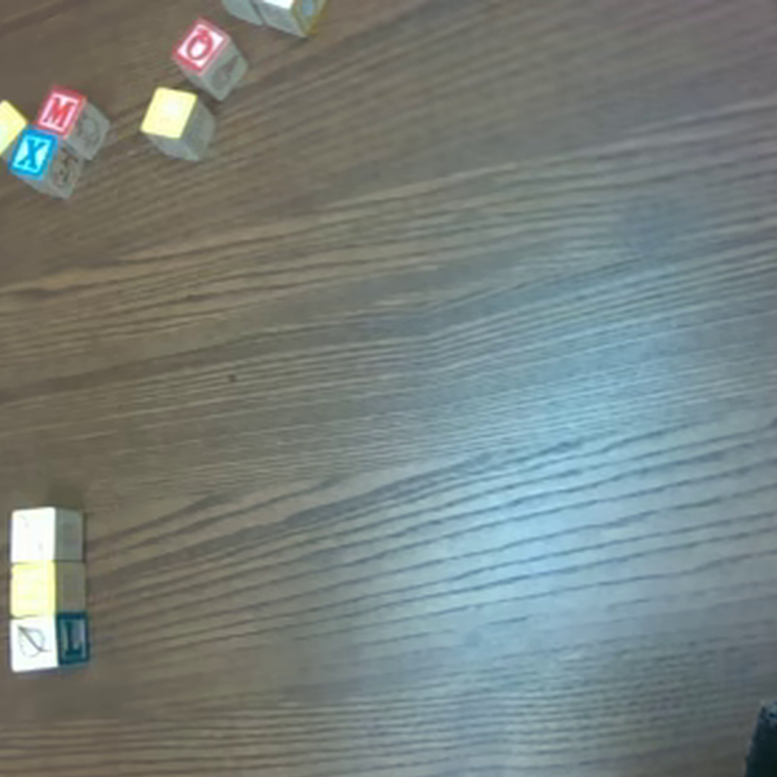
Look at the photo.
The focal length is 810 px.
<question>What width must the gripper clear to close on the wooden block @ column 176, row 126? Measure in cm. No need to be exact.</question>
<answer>4 cm</answer>
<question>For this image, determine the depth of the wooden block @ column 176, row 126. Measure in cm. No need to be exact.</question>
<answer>49 cm</answer>
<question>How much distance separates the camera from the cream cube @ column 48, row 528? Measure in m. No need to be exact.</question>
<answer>0.47 m</answer>
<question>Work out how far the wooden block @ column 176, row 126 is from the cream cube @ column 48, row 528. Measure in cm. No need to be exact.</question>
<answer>25 cm</answer>
